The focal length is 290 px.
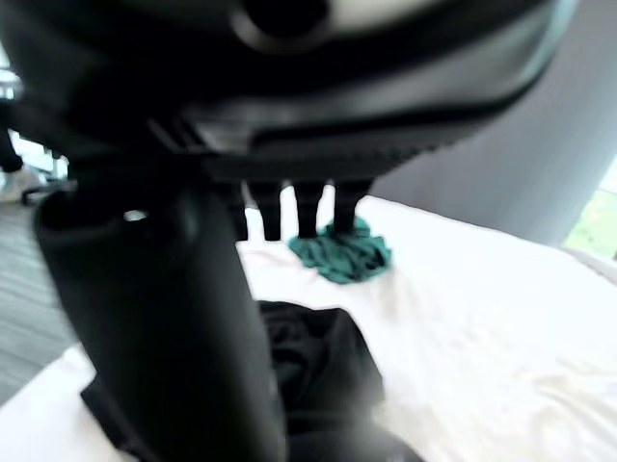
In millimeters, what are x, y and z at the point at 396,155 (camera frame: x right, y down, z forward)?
(20, -19, 66)

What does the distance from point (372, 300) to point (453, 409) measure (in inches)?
7.61

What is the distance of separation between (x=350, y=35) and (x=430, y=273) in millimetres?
657

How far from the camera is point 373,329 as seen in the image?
1.366ft

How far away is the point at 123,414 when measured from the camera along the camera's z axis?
0.07 metres

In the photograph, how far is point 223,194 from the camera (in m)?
0.07

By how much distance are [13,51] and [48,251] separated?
33mm

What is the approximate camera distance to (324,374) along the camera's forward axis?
0.26 m

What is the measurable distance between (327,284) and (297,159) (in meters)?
0.45

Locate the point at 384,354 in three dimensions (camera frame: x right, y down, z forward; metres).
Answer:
(0.098, 0.146, 0.375)

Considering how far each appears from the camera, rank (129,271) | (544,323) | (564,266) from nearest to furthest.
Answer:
1. (129,271)
2. (544,323)
3. (564,266)

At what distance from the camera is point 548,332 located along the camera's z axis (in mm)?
526

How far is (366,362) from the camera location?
1.158 ft

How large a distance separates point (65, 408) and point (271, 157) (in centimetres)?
30.9

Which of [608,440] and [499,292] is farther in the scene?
[499,292]

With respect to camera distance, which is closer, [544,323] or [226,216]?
[226,216]

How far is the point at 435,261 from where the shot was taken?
712 mm

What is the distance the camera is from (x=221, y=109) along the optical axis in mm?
50

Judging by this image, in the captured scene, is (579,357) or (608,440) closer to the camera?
(608,440)

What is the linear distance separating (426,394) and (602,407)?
260mm

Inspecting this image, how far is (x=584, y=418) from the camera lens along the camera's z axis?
0.35 metres

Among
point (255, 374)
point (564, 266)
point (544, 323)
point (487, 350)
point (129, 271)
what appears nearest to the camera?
point (129, 271)

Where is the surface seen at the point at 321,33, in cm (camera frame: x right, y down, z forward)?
(0.2, -3.1, 4.3)
